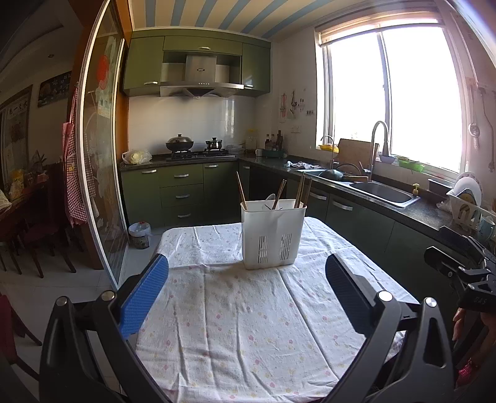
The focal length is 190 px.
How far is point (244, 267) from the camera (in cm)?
45.2
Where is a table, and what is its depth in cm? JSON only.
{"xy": [248, 325], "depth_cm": 28.9}
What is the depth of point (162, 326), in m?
0.268
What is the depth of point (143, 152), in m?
1.723
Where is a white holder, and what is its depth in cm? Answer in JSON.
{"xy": [273, 236], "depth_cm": 42.1}
